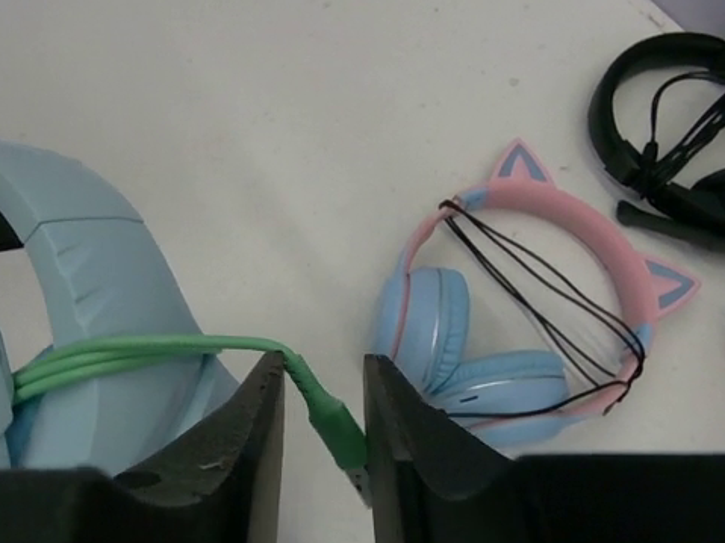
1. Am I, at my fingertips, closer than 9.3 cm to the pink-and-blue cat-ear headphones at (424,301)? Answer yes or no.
No.
